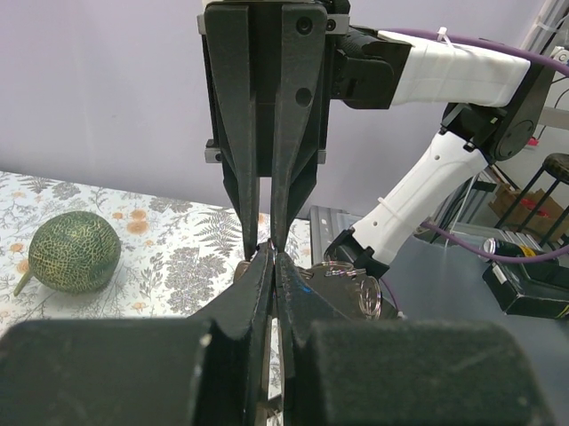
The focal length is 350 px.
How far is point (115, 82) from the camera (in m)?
0.669
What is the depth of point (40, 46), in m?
0.637
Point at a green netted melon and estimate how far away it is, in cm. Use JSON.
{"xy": [74, 255], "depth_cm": 46.6}
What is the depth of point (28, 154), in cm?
76.9
